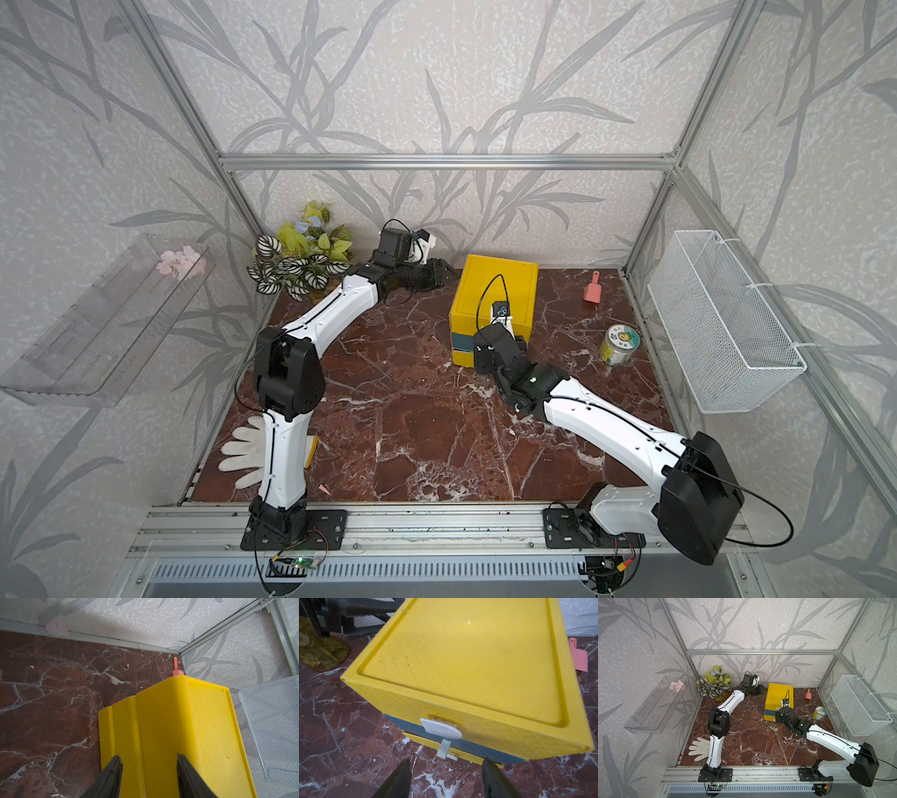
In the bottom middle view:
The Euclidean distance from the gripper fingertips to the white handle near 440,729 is 27 mm.
